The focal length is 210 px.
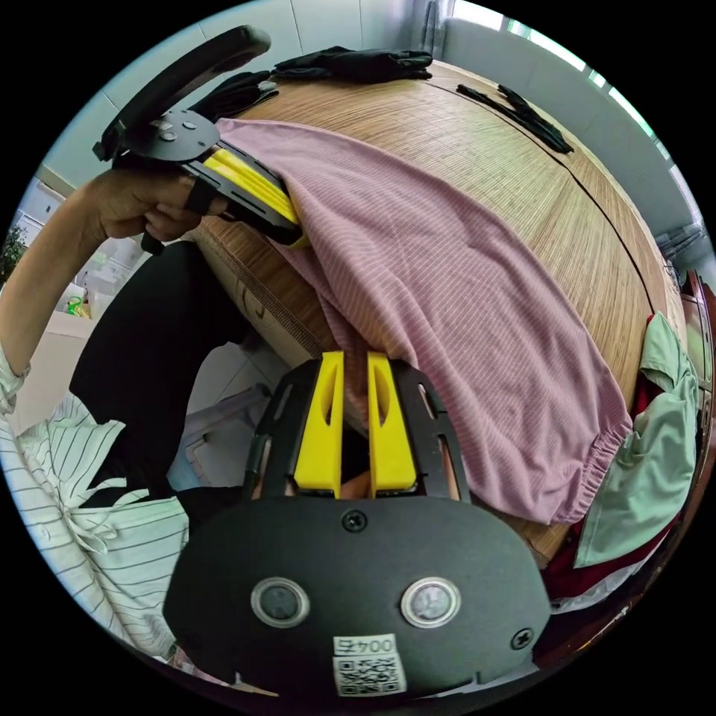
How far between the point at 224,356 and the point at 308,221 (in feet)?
2.68

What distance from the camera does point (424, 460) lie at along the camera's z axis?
6.4 cm

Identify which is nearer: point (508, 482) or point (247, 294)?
point (508, 482)

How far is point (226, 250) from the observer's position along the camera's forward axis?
0.619ft

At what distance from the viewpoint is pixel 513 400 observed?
0.527 ft

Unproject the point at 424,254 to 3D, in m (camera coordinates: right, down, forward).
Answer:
(0.062, -0.102, 0.173)

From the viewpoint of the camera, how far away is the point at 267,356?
73.9 centimetres

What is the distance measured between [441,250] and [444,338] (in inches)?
3.52

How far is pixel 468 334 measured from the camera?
163 millimetres

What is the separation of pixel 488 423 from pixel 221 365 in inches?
35.73

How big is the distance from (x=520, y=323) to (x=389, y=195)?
189 mm

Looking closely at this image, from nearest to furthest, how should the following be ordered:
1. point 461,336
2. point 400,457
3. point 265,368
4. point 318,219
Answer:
point 400,457 < point 318,219 < point 461,336 < point 265,368

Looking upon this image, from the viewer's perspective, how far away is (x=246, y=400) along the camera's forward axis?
22.49 inches

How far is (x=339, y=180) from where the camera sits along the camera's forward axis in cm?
17.5

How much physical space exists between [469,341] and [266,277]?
0.649ft

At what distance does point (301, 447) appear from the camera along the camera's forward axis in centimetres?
6.9

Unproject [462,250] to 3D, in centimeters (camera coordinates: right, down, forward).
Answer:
(10.4, -11.3, 17.4)

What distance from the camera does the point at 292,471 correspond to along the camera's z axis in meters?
0.06

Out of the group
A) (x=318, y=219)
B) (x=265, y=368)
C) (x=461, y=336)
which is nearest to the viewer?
(x=318, y=219)

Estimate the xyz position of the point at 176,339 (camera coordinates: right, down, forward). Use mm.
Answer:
(-242, -32, 211)

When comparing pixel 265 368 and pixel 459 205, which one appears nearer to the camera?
pixel 459 205

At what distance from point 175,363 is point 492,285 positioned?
387 millimetres
